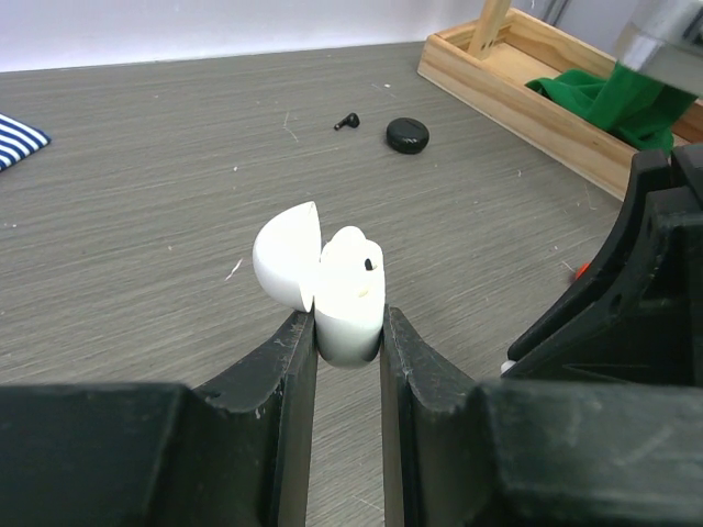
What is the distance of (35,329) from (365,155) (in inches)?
13.08

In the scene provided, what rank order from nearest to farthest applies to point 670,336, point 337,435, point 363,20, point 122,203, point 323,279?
1. point 323,279
2. point 670,336
3. point 337,435
4. point 122,203
5. point 363,20

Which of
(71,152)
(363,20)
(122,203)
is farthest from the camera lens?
(363,20)

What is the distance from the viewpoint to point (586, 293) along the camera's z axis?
192 millimetres

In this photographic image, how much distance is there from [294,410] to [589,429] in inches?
2.54

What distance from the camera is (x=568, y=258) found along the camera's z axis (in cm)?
41.9

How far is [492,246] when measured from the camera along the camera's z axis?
0.41 meters

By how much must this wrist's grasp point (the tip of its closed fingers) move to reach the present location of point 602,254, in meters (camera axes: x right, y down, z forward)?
(0.114, -0.022, 0.040)

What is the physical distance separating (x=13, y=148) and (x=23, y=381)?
0.23 metres

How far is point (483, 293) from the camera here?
37.3 centimetres

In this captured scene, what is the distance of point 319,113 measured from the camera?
1.640 ft

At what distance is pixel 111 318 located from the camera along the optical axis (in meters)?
0.30

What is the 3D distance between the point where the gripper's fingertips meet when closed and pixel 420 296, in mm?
218

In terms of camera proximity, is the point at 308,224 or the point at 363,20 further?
the point at 363,20

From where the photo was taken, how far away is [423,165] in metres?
0.47

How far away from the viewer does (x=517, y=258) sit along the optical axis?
0.41 meters

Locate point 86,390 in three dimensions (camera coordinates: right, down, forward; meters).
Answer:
(-0.021, 0.010, 0.034)

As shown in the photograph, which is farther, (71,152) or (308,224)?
(71,152)

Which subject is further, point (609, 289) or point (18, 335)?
point (18, 335)

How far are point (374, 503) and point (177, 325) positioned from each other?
178 mm

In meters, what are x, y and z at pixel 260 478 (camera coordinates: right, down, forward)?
(-0.013, 0.030, 0.061)

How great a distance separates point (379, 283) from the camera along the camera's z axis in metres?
0.13

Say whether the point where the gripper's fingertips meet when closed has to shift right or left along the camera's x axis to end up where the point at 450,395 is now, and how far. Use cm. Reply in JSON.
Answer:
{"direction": "right", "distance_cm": 1.9}

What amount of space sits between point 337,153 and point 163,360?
0.906ft

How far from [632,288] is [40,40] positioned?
0.60 metres

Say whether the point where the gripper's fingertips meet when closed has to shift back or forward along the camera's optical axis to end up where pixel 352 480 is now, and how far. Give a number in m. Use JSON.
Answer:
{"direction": "forward", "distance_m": 0.113}

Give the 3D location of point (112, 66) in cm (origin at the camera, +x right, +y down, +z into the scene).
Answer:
(-27.4, -22.8, 48.8)
